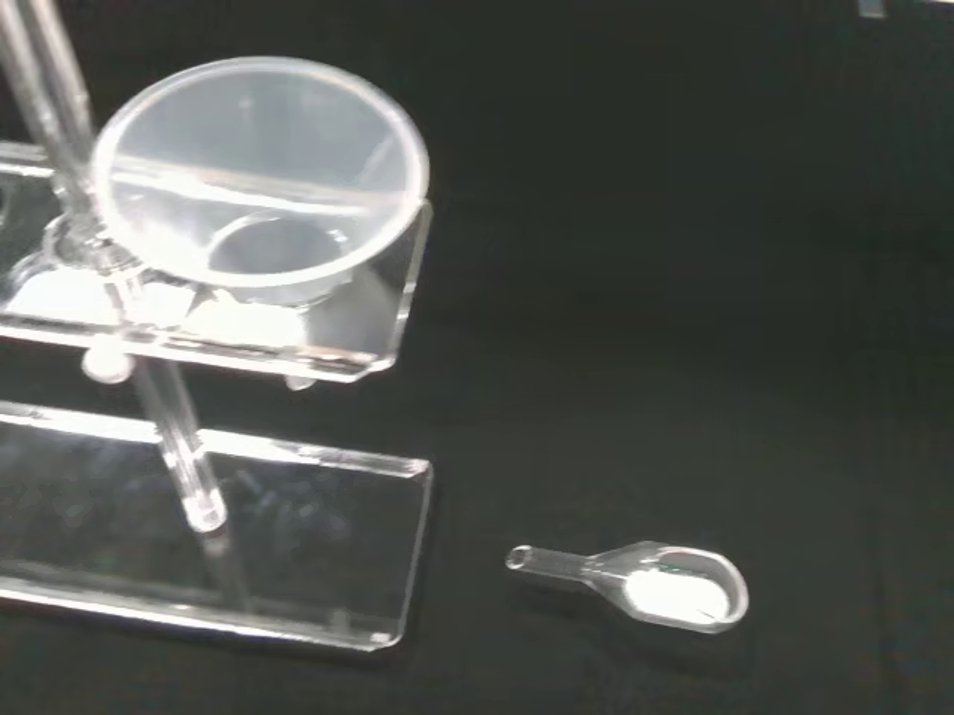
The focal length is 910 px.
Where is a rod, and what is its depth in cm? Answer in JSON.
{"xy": [60, 105], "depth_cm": 25.2}
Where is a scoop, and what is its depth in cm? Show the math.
Location: (656, 584)
Opposite edges: (507, 557), (748, 599)
Span in pixels = √((748 - 507)² + (599 - 557)²) = 245 px
True span ≈ 10.9 cm
Depth = focal length × true span / span in pixels = 910 × 10.9 / 245 = 40.5 cm
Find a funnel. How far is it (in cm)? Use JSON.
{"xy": [261, 179], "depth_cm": 29.0}
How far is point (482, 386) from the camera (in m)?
0.490
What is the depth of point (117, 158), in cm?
25.7
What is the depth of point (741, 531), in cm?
44.3
